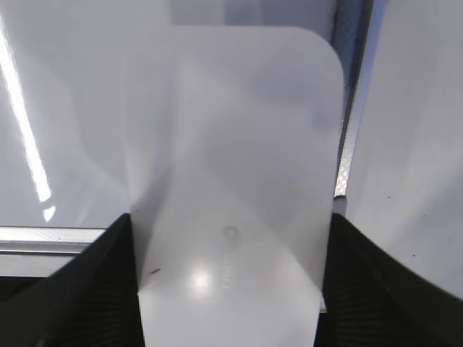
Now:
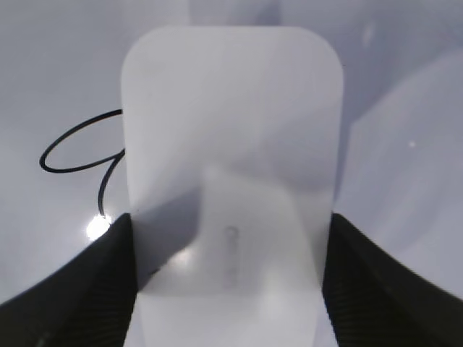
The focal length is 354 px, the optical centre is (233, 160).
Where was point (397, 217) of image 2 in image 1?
out of view
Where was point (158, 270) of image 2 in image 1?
moved
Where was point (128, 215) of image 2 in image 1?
on the gripper
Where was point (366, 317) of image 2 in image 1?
on the gripper
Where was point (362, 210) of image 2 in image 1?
out of view
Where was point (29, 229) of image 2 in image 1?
out of view
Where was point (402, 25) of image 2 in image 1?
out of view
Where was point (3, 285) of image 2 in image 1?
out of view
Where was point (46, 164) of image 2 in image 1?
out of view
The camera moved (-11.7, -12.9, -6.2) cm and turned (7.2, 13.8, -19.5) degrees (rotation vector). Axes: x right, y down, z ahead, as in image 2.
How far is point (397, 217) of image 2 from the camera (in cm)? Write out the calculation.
Match in image 1: out of view, so can't triangulate
Depth: about 19.6 cm
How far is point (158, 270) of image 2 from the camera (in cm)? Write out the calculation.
Match in image 1: it moved, so can't triangulate
Depth: about 11.1 cm
